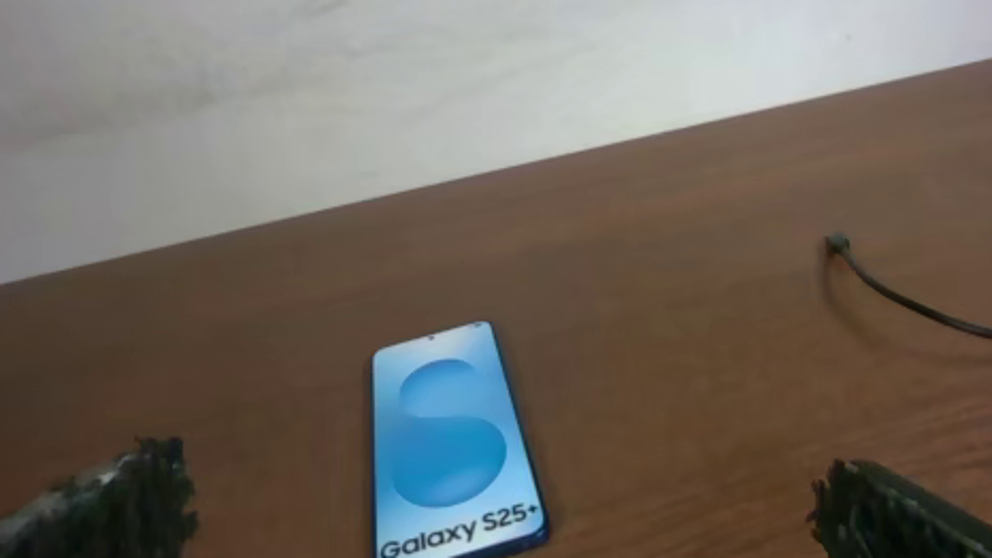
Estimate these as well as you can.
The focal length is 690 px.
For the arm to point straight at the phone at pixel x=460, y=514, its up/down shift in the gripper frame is 164mm down.
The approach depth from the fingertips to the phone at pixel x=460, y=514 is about 147mm.
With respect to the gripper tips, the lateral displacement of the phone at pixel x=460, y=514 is 24mm to the left.
